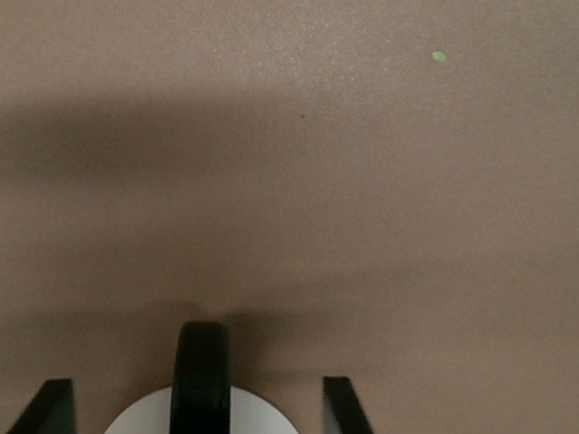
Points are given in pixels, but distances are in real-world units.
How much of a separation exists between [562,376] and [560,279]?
39 millimetres

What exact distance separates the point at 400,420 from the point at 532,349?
0.057 m

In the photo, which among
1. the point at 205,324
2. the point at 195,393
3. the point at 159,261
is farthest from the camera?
the point at 159,261

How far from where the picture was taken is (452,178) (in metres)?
0.209

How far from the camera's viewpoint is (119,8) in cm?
18.4

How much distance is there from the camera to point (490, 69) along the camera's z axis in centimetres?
20.3

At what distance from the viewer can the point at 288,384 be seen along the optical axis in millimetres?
219

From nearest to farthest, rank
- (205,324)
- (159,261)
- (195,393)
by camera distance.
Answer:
(195,393) → (205,324) → (159,261)

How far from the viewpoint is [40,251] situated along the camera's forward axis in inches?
7.81

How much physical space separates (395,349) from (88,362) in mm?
116

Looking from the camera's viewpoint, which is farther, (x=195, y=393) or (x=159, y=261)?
(x=159, y=261)

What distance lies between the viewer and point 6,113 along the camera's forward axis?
18.7 centimetres

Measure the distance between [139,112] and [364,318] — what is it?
0.366 ft

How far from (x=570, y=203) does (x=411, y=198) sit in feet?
0.194

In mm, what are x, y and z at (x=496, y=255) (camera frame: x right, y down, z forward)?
(76, 14, 217)

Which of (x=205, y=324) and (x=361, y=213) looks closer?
(x=205, y=324)

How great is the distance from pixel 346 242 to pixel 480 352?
68 millimetres

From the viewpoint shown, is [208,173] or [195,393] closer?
[195,393]

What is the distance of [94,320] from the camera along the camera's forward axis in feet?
0.676

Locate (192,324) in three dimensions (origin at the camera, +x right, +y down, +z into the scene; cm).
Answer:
(-3.1, 3.5, 18.2)

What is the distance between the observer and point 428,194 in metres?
0.210

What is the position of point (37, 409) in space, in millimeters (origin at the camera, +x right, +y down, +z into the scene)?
(-60, 46, 132)

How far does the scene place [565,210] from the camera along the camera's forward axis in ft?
0.711
